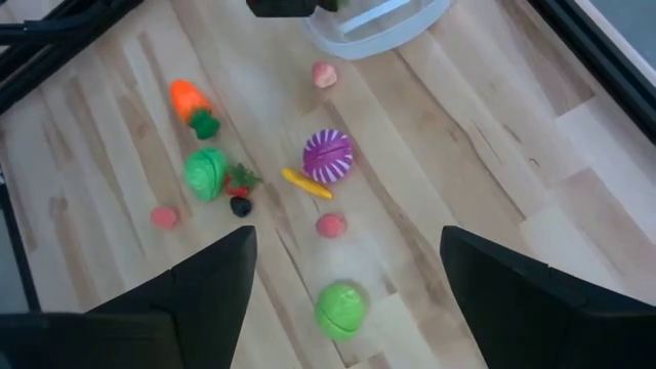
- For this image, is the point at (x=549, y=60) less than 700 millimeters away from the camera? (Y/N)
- Y
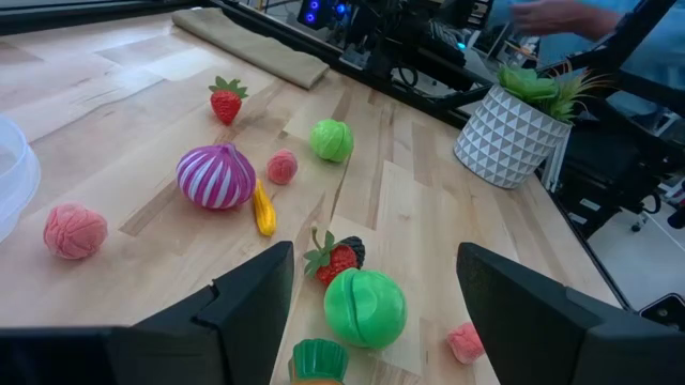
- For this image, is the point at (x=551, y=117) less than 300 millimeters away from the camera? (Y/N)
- N
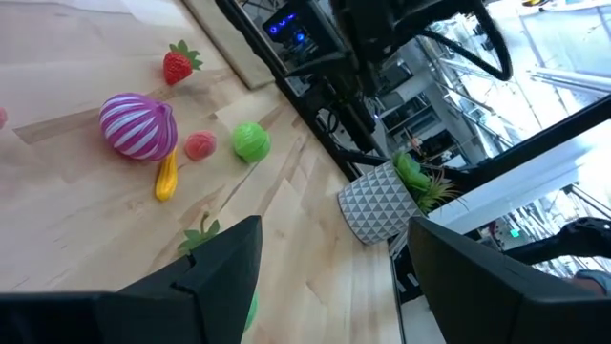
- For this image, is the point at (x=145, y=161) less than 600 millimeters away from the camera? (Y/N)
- Y
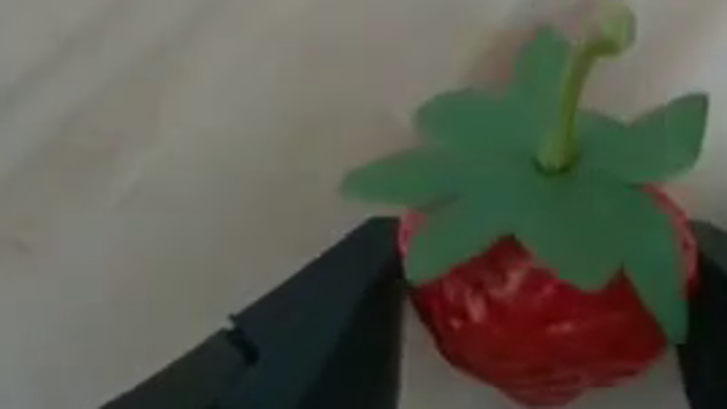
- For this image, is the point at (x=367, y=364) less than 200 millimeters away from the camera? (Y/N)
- Y
